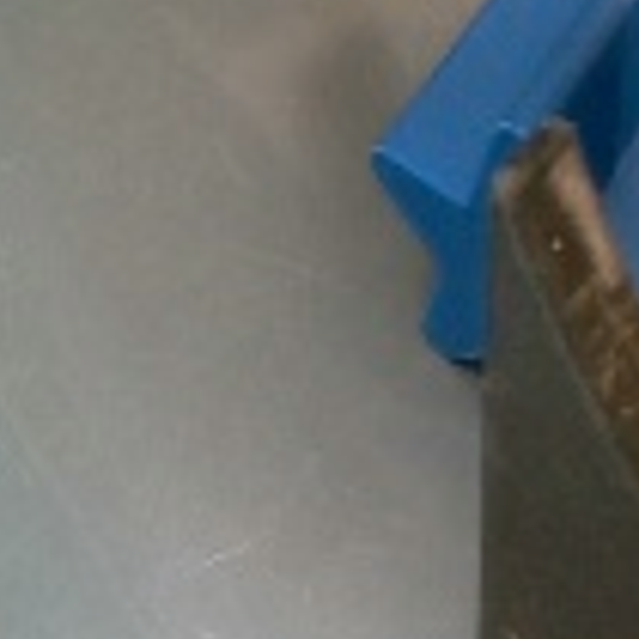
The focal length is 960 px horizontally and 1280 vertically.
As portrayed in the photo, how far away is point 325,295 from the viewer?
0.488 ft

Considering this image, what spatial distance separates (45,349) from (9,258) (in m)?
0.02

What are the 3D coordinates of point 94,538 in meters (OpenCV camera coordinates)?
(-0.030, 0.022, 0.135)

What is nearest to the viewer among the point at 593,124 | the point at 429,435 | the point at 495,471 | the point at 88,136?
the point at 495,471

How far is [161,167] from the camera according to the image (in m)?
0.17

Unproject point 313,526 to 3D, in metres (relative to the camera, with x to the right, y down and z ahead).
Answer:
(0.000, 0.021, 0.131)

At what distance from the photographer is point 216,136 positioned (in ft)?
0.55

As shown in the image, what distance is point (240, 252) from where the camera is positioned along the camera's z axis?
15.5cm

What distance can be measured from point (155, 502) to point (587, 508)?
0.08 metres

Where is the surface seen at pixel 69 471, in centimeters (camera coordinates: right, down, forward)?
(-3.4, 1.6, 14.0)

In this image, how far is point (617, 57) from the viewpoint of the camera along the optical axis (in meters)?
0.12

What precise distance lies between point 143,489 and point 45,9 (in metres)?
0.08

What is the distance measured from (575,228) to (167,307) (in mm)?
102

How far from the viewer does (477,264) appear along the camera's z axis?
123 mm

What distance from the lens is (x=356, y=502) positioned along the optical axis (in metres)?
0.13

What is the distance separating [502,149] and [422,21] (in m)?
0.06

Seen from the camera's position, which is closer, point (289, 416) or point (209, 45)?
point (289, 416)

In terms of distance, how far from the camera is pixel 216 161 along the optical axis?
165 mm

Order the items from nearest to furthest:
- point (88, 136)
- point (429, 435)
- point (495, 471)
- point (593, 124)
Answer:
point (495, 471), point (593, 124), point (429, 435), point (88, 136)

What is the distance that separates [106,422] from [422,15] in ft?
0.26

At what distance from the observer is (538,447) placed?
0.213 feet

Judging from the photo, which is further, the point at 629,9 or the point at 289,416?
the point at 289,416
